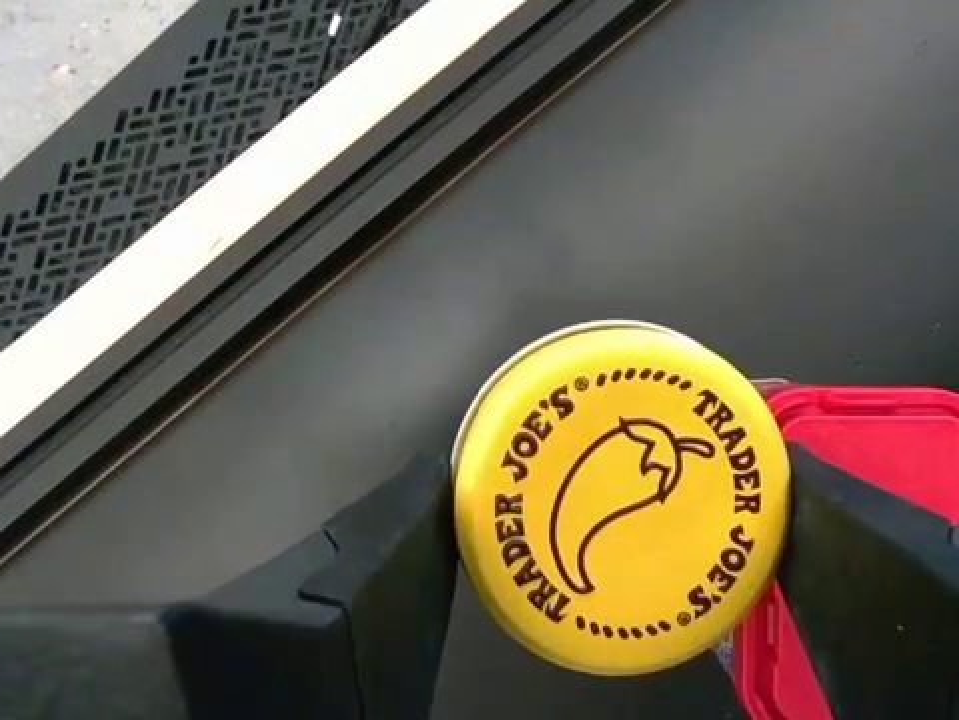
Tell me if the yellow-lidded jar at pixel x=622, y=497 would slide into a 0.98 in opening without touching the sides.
nope
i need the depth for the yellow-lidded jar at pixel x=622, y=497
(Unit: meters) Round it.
0.09 m
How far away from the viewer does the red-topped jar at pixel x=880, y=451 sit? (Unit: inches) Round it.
5 in
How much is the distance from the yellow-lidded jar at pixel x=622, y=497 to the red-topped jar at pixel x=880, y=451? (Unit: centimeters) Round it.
6 cm
